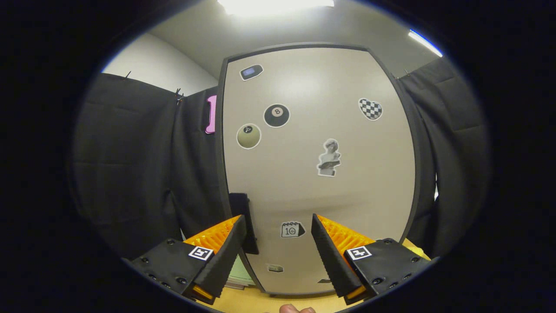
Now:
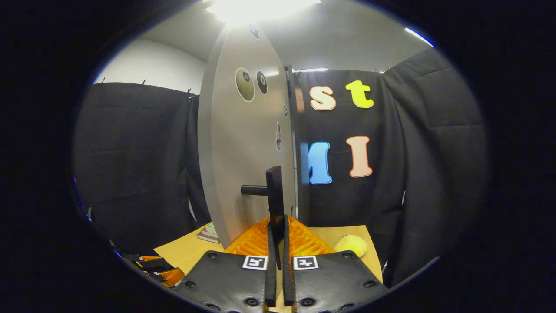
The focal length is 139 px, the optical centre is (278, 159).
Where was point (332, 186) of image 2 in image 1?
hidden
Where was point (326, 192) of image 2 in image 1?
hidden
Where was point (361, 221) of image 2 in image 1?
hidden
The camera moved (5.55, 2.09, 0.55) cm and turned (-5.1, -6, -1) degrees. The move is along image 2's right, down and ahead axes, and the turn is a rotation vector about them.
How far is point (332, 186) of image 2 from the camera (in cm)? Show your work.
In image 1: hidden, so can't triangulate
Depth ≈ 89.3 cm
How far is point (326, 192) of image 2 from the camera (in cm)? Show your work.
In image 1: hidden, so can't triangulate
Depth ≈ 89.9 cm
